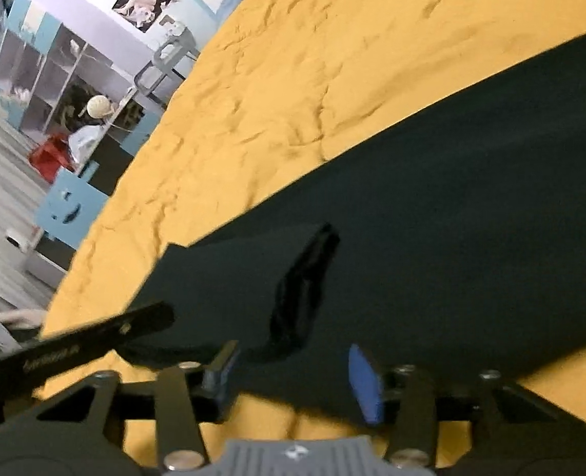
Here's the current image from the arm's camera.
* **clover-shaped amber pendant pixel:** not in this picture
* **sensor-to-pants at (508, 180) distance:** 185 millimeters
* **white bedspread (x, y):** white bedspread not visible
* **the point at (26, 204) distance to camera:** 2332 millimeters
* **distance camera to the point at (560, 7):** 240 millimeters
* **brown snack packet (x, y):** not in view
